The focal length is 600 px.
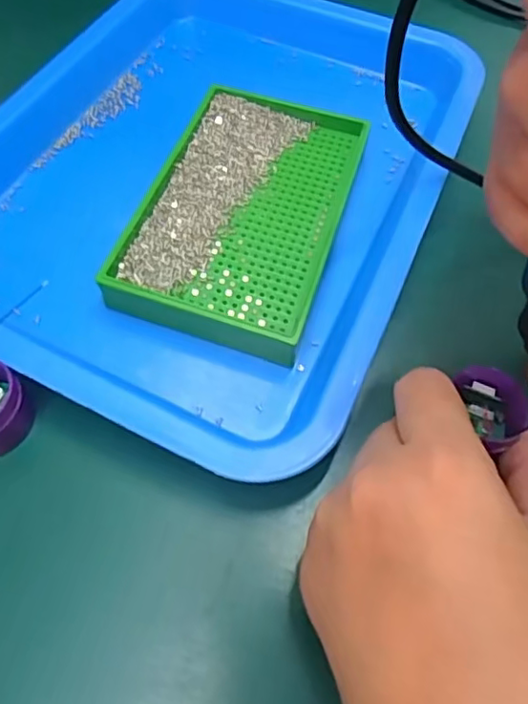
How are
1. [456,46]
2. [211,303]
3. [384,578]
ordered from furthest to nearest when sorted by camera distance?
[456,46] > [211,303] > [384,578]

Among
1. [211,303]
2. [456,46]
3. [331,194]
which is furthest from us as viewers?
[456,46]

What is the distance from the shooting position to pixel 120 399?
230 millimetres

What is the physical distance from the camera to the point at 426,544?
6.72 inches

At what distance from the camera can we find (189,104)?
0.35 meters

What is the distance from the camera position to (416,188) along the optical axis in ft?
0.93

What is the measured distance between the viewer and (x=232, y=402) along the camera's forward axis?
256mm

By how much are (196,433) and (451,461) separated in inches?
3.60

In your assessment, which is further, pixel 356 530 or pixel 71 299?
pixel 71 299

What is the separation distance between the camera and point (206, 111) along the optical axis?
30.5 centimetres

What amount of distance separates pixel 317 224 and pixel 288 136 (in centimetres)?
5.9

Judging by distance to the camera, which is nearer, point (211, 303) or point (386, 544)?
point (386, 544)

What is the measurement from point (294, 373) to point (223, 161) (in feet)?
0.37

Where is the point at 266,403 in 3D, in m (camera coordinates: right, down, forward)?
(0.001, 0.019, 0.255)

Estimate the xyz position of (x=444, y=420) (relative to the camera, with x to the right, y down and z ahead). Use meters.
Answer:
(0.053, 0.018, 0.186)

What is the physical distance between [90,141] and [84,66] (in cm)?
5.1

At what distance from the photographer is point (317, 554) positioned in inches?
7.62

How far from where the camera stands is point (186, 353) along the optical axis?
26.6 centimetres

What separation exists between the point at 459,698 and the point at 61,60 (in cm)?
33.3

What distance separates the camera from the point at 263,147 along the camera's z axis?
29.8 cm

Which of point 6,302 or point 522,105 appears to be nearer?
point 522,105

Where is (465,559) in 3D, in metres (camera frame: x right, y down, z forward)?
(0.051, 0.050, 0.167)

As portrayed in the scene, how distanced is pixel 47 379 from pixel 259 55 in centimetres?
25.1
